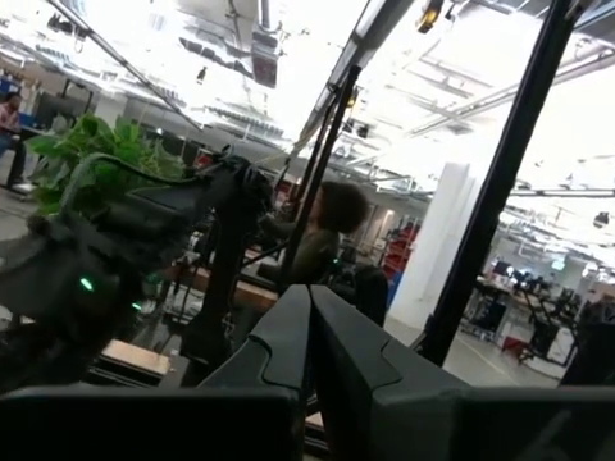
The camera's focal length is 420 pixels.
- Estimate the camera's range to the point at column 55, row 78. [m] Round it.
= 5.2
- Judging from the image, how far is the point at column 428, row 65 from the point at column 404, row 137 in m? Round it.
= 1.4
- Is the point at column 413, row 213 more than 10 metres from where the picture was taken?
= no
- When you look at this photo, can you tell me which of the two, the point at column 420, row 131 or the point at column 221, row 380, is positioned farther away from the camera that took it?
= point at column 420, row 131
